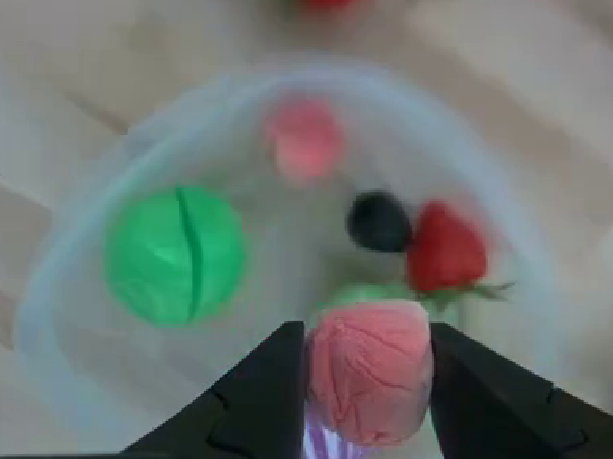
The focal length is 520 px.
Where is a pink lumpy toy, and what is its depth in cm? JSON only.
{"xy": [371, 371], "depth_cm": 9.5}
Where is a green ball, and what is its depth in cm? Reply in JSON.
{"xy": [175, 255], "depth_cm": 17.3}
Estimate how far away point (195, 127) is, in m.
0.20
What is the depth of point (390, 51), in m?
0.19
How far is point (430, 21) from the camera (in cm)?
18.9
